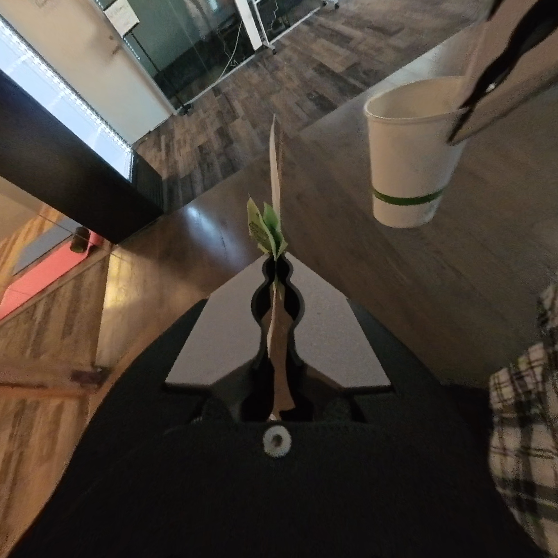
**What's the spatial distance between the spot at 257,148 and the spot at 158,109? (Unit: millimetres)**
2505 millimetres.

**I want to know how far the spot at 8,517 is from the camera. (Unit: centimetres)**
153.6 centimetres.

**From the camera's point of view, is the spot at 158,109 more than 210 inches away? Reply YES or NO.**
NO.

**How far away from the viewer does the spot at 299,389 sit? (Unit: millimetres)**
74 millimetres.

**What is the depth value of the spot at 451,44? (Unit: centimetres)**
186.6 centimetres.

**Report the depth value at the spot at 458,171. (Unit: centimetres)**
136.5 centimetres.

